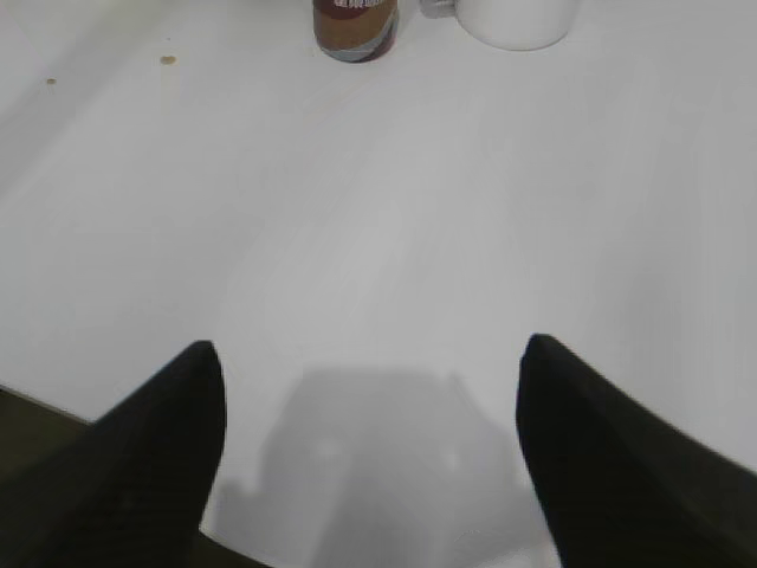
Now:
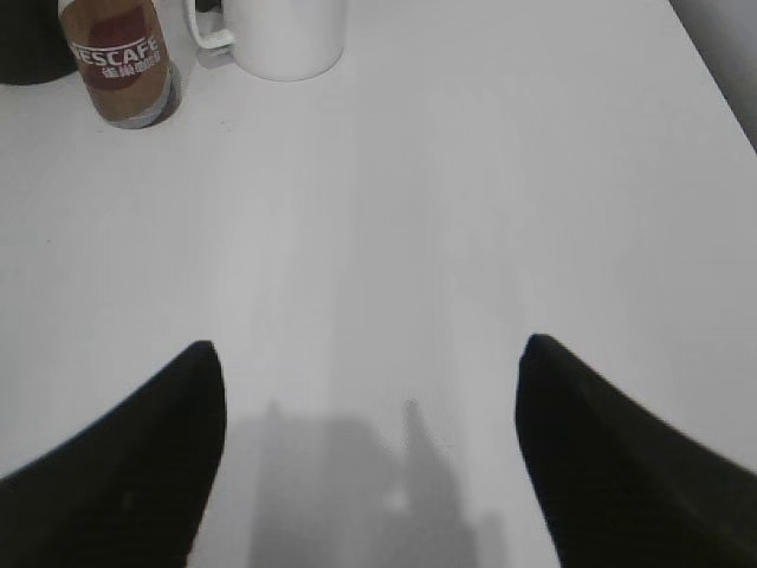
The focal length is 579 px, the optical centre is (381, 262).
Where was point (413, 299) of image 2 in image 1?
[566, 311]
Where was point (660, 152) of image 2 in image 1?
out of view
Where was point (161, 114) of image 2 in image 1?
[372, 53]
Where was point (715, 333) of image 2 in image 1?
out of view
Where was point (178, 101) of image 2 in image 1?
[391, 43]
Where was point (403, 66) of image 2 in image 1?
[630, 63]
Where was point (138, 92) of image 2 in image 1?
[359, 27]
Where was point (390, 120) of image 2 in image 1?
[598, 116]
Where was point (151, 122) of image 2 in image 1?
[361, 59]
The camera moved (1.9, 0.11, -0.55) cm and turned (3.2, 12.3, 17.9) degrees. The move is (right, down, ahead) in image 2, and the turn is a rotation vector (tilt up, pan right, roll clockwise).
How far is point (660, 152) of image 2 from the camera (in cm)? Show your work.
Same point in image 1: out of view, so can't triangulate
Depth: about 40.8 cm
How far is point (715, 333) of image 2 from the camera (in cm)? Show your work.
Same point in image 1: out of view, so can't triangulate
Depth: about 32.6 cm
